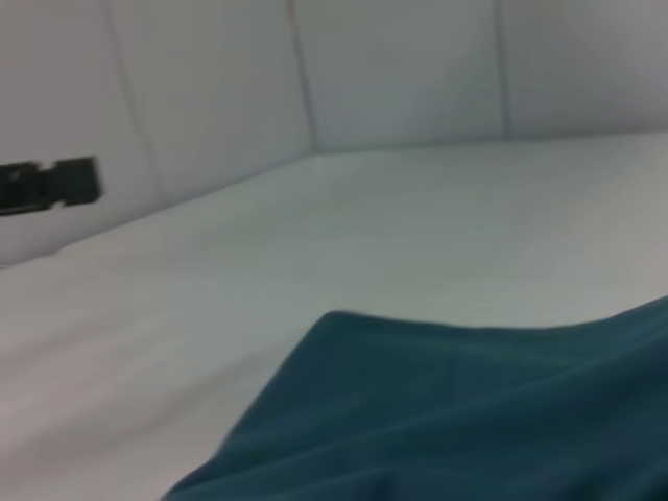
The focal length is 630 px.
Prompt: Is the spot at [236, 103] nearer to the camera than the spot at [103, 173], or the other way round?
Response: the spot at [103, 173]

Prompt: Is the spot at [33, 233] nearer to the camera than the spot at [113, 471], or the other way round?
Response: the spot at [113, 471]

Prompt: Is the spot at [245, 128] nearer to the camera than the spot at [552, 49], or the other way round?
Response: the spot at [552, 49]

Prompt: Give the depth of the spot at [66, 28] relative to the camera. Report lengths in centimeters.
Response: approximately 85.6 cm

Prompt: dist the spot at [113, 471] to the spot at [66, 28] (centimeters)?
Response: approximately 73.1 cm

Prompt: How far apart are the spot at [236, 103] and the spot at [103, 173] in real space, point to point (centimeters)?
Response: approximately 30.0 cm

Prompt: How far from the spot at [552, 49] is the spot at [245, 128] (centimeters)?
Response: approximately 53.0 cm

